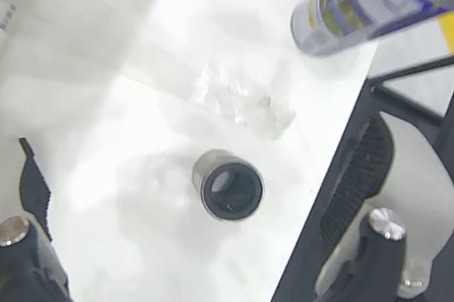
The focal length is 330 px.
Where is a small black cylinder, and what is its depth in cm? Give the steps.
Location: (228, 185)
Opposite edges: (211, 215), (240, 158)
Size in the image = sqrt((240 - 211)^2 + (215 - 158)^2) = 64 px
Real size ≈ 4.9 cm
Distance = focal length * real size / size in the image = 330 * 4.9 / 64 = 25.3 cm
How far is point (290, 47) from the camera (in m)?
0.324
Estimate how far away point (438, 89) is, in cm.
97.8
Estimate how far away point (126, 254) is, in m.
0.318
